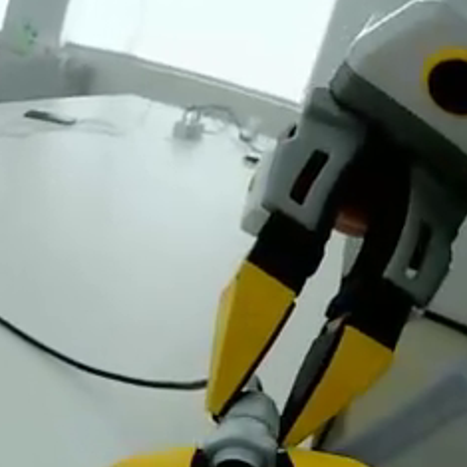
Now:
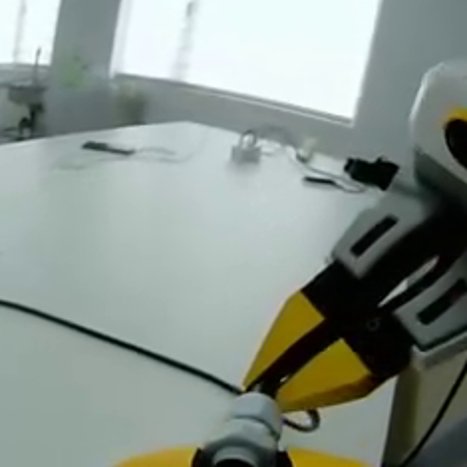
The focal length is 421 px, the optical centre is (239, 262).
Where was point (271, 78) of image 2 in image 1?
[221, 57]
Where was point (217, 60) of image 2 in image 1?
[169, 35]
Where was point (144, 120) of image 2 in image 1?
[89, 91]
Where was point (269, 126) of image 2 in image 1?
[215, 104]
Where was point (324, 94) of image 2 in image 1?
[274, 77]
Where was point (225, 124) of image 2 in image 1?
[170, 99]
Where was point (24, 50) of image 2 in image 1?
out of view
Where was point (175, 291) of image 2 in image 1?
[105, 266]
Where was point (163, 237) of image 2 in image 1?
[97, 211]
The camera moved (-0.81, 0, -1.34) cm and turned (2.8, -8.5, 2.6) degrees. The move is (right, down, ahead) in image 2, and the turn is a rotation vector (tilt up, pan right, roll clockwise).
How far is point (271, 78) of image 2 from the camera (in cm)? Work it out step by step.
Same point in image 1: (221, 57)
Lens distortion: too large to triangulate
Depth by eye ~ 242.6 cm
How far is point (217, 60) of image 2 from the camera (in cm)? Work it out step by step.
Same point in image 1: (169, 35)
Lens distortion: too large to triangulate
Depth by eye ~ 252.8 cm
